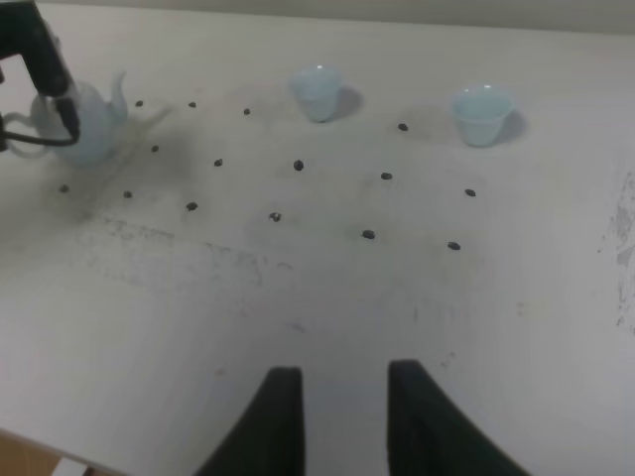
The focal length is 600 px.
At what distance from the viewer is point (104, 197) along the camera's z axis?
0.575m

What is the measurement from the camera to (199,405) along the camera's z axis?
0.413 meters

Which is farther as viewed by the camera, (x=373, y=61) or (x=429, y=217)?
(x=373, y=61)

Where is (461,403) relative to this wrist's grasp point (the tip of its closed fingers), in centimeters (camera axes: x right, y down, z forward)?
(8.9, 7.5, 27.0)

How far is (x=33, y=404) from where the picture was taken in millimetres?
432

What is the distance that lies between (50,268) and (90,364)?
0.117m

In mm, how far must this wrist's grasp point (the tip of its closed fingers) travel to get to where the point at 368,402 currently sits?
290

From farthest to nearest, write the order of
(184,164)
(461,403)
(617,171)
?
(184,164) → (617,171) → (461,403)

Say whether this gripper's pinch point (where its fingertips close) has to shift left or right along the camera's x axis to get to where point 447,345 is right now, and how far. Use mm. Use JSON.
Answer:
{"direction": "right", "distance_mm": 86}

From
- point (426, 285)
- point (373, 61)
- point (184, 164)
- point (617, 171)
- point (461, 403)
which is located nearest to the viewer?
point (461, 403)

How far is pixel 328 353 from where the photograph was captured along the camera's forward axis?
42.7cm

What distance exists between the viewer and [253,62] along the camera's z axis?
2.327 ft

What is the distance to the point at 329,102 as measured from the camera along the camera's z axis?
1.955ft

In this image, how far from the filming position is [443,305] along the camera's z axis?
443 mm

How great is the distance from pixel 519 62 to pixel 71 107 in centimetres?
44.7

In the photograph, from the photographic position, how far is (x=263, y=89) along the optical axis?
0.667m

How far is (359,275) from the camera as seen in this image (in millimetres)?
471

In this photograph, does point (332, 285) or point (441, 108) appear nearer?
point (332, 285)

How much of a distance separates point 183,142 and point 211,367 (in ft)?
0.902

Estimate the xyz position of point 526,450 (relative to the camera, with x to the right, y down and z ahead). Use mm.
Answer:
(123, 126, 364)

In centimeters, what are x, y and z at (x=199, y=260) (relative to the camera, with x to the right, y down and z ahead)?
(-10.0, 1.7, 50.3)

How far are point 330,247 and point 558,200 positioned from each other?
0.626ft

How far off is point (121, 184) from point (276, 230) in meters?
0.174

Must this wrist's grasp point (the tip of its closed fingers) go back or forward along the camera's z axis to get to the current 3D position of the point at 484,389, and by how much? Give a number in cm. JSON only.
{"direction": "forward", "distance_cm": 27.5}

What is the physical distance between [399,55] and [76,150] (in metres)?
0.358

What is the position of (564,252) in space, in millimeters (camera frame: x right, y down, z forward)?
(186, 10, 463)

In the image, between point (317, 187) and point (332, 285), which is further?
point (317, 187)
